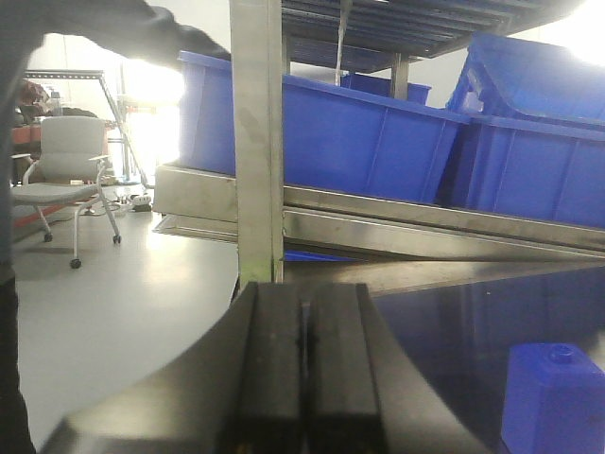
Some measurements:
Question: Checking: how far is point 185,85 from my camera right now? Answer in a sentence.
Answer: From where the picture was taken, point 185,85 is about 67.4 cm away.

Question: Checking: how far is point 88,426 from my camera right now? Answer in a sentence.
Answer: From where the picture was taken, point 88,426 is about 6.1 cm away.

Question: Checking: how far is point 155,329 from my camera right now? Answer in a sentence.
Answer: From where the picture was taken, point 155,329 is about 183.7 cm away.

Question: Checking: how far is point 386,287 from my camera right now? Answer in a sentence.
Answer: From where the picture was taken, point 386,287 is about 57.1 cm away.

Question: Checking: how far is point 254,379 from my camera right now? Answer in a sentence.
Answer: From where the picture was taken, point 254,379 is about 7.7 cm away.

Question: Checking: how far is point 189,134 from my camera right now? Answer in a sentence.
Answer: From where the picture was taken, point 189,134 is about 70.1 cm away.

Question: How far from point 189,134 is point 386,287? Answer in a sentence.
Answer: The 3D distance between point 386,287 and point 189,134 comes to 36.1 cm.

